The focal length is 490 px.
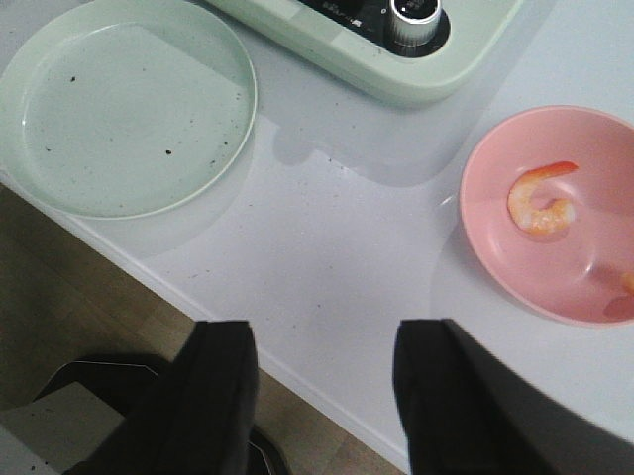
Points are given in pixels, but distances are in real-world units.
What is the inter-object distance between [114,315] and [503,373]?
1.14 metres

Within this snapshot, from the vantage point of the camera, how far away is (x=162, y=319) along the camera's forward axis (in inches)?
43.06

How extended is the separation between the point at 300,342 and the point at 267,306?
0.106 ft

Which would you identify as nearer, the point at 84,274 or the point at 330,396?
the point at 330,396

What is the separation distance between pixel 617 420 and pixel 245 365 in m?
0.30

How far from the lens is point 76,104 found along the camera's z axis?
14.47 inches

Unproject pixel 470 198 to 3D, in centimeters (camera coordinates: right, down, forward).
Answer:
(9.5, -1.7, 29.8)

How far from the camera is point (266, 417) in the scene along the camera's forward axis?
3.367 ft

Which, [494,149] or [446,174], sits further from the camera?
[446,174]

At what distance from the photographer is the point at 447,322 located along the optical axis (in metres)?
0.11

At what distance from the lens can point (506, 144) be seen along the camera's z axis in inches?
12.23

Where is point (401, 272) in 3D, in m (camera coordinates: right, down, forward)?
(0.059, 0.032, 0.331)

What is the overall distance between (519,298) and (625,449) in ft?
0.68

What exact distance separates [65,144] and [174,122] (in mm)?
79

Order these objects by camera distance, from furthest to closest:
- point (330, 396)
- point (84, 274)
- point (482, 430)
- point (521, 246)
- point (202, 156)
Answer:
point (84, 274) > point (202, 156) > point (521, 246) > point (330, 396) > point (482, 430)

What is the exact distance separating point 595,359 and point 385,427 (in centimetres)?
14.0

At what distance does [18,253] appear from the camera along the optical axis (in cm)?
115.3

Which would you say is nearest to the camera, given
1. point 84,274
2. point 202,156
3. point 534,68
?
point 202,156

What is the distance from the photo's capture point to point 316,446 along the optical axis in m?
1.01

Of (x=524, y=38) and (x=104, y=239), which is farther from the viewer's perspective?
(x=524, y=38)

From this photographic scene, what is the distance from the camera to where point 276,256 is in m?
0.33

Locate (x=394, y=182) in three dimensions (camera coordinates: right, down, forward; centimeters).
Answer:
(5.8, -3.1, 35.1)

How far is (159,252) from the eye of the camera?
33.5cm
